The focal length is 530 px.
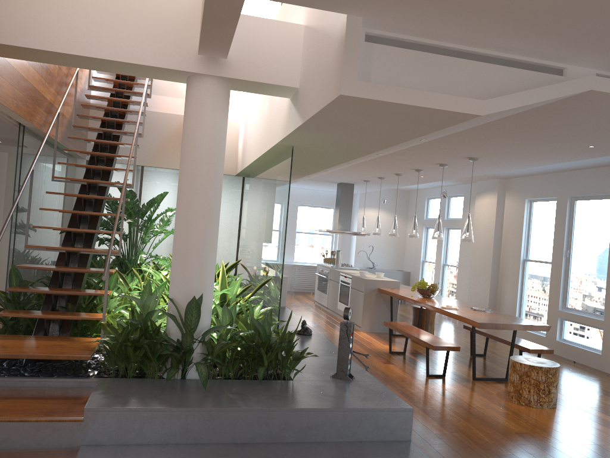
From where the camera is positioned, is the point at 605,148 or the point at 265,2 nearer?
the point at 605,148

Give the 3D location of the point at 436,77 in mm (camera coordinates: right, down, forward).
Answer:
(789, -910, 3172)

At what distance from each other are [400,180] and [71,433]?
7.26 meters

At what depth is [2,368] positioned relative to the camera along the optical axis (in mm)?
3746

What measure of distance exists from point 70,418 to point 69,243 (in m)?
2.24

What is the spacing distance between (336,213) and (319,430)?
292 inches

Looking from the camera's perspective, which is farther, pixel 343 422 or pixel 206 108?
pixel 206 108

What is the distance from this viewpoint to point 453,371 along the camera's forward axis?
6.25 m

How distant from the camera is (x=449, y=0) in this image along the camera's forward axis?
2.63m

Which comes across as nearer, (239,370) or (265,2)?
(239,370)

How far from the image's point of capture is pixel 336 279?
9775mm

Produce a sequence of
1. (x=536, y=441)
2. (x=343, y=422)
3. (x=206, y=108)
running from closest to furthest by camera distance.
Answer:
(x=343, y=422)
(x=206, y=108)
(x=536, y=441)

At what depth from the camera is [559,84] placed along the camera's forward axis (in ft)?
10.6

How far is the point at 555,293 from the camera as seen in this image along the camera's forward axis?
7.88 metres

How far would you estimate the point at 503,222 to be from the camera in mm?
9279

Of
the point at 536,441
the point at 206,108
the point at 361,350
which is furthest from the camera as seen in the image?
the point at 361,350

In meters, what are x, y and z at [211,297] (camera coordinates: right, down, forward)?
(-0.70, 0.51, 3.97)

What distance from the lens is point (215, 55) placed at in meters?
3.78

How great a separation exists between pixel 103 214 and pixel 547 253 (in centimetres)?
659

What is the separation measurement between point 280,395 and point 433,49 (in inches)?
96.6

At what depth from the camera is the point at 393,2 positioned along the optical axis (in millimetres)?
2697

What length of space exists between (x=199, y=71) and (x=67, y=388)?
7.81ft

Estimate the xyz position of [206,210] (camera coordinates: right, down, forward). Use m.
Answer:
(-0.72, -0.13, 3.86)
